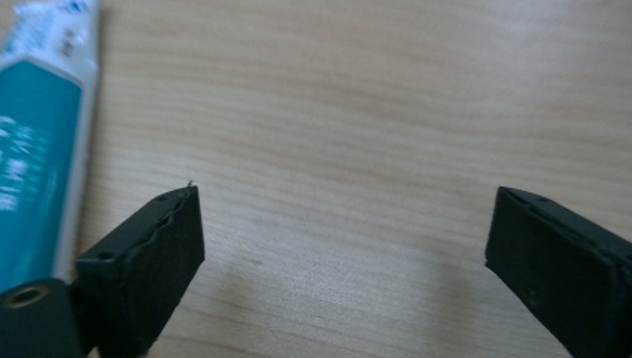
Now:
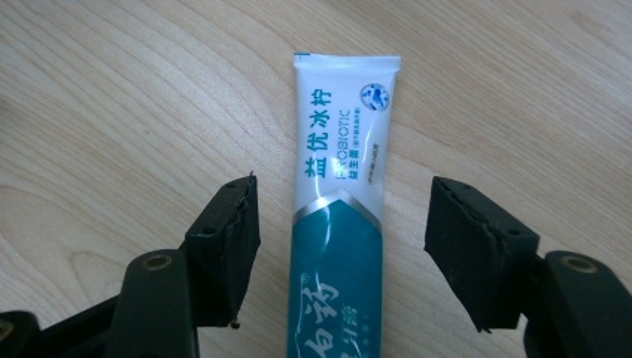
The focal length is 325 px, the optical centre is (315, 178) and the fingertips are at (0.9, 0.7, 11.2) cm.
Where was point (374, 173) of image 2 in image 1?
[76, 52]
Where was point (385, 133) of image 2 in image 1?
[85, 28]
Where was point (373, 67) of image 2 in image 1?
out of view
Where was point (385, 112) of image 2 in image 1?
[84, 16]
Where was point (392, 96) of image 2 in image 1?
[96, 12]
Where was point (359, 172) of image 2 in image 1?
[48, 45]
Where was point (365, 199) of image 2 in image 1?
[57, 61]
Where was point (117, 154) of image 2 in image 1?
out of view
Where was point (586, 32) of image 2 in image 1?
out of view
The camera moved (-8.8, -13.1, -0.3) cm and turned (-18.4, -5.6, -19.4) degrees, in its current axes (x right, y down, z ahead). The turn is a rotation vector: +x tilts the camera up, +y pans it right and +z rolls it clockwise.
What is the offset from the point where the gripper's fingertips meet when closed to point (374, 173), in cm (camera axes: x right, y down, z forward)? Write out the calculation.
Match in image 1: (76, 52)
Lens distortion: small
Without the rotation = (76, 52) rotated by (18.4, 5.6, 19.4) degrees = (153, -163)
Parallax in y = -163 - 173 = -336 px
Pixels from centre = -163 - 178 = -341 px
Depth = (focal length * move down - pixels from centre * move ahead) / parallax = (325 * (-13.1) - (-341) * (-0.3)) / (-336) = (-4257.5 - 102.3) / (-336) = -4359.8 / (-336) = 13.0 cm
Right of the camera = (x - centre x) * depth / focal length = (374 - 315) * 13.0 / 325 = 2.4 cm
Down from the camera = (y - centre y) * depth / focal length = (173 - 178) * 13.0 / 325 = -0.2 cm
Offset = (right, down, depth) - fingertips = (2.4, -0.2, 13.0) - (0.9, 0.7, 11.2) = (1.5, -0.9, 1.8) cm
Between the fingers? no
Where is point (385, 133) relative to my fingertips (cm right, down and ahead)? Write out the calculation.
Match in image 1: (85, 28)
Lens distortion: small
Without the rotation = (85, 28) rotated by (18.4, 5.6, 19.4) degrees = (167, -196)
Parallax in y = -196 - 133 = -329 px
Pixels from centre = -196 - 178 = -374 px
Depth = (focal length * move down - pixels from centre * move ahead) / parallax = (325 * (-13.1) - (-374) * (-0.3)) / (-329) = (-4257.5 - 112.2) / (-329) = -4369.7 / (-329) = 13.3 cm
Right of the camera = (x - centre x) * depth / focal length = (385 - 315) * 13.3 / 325 = 2.9 cm
Down from the camera = (y - centre y) * depth / focal length = (133 - 178) * 13.3 / 325 = -1.8 cm
Offset = (right, down, depth) - fingertips = (2.9, -1.8, 13.3) - (0.9, 0.7, 11.2) = (2.0, -2.5, 2.1) cm
Between the fingers? no
